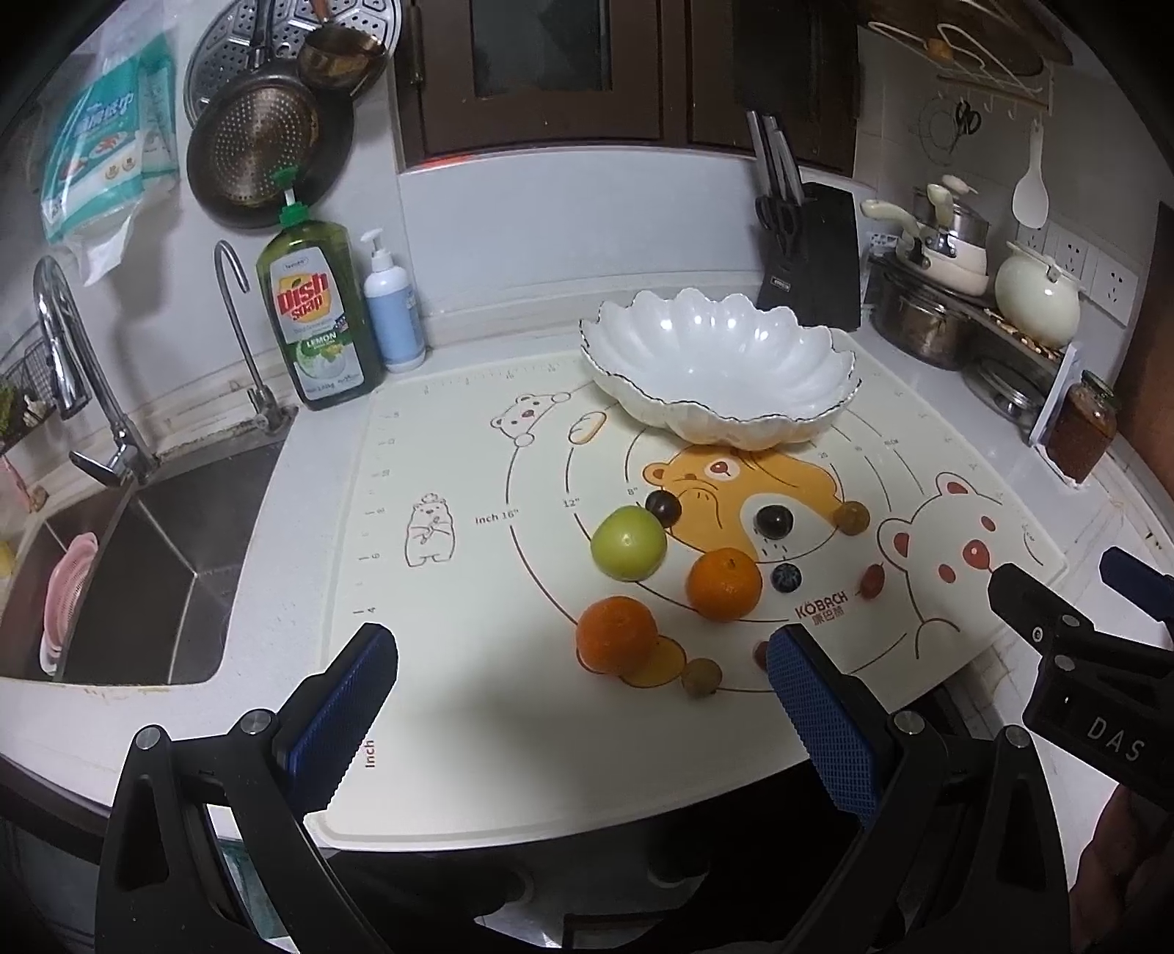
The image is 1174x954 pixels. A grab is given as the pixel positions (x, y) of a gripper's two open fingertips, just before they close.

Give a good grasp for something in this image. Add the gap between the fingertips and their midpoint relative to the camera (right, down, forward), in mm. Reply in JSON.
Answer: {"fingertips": [[757, 569], [809, 597]], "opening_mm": 42, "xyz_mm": [139, 58, 285]}

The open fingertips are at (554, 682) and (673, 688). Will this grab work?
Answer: No

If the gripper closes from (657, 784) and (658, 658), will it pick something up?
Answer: No

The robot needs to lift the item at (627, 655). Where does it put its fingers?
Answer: [[560, 642], [672, 648]]

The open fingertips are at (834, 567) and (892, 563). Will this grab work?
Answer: No

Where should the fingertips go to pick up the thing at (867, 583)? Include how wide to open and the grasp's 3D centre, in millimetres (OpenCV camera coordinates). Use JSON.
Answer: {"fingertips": [[851, 568], [891, 600]], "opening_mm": 41, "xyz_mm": [212, 63, 278]}

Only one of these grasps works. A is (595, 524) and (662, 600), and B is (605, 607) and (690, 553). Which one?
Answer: A

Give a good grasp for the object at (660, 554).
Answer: [[576, 554], [679, 561]]

